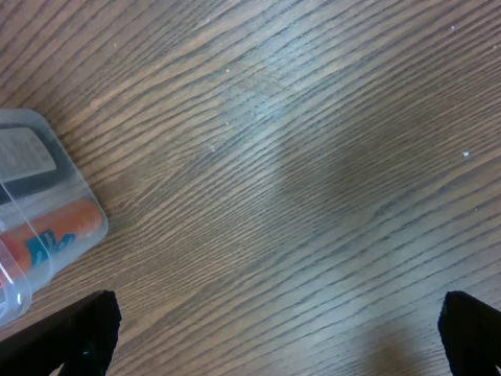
(1) the move, not forward, that aims the claw at the bottle near column 0, row 155 in centimetres? Round it.
Solution: Jog 17 centimetres to the left and 0 centimetres up.
(2) From the wrist camera view, how far is the container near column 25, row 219 from the fingertips in centimetres? Round it.
Solution: roughly 18 centimetres
(3) How far is the bottle near column 0, row 155 in front of your fingers, counting only the gripper's forward direction in centimetres? Round it.
Solution: 12 centimetres or so.
